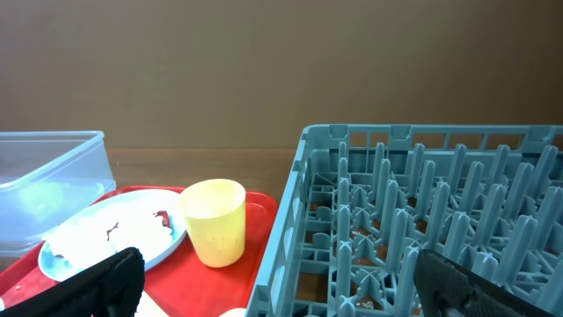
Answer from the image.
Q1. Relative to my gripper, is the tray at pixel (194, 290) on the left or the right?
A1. left

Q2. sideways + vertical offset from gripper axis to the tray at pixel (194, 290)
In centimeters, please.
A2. left 9.3; down 18.9

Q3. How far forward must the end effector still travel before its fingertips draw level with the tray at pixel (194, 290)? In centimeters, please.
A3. 15.0

